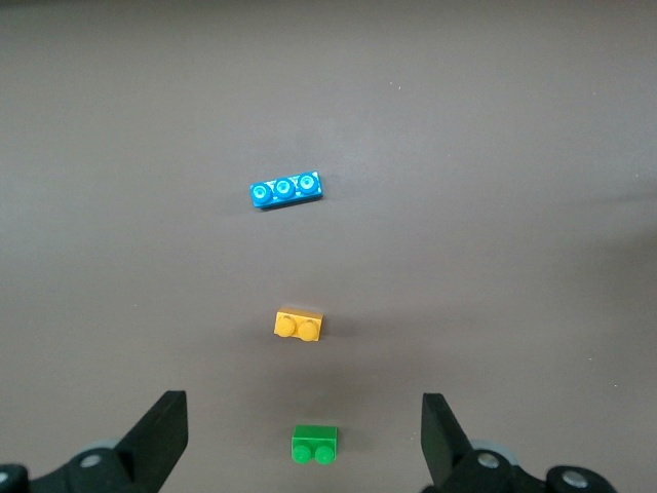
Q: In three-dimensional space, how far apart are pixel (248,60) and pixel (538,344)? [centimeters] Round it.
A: Best guess: 59 cm.
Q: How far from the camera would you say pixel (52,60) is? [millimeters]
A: 574 mm, roughly.
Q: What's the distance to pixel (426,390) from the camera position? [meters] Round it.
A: The depth is 0.59 m.
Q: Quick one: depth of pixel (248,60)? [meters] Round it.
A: About 0.57 m.
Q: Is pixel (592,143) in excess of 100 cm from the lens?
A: No
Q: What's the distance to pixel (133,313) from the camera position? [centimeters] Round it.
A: Looks like 59 cm.
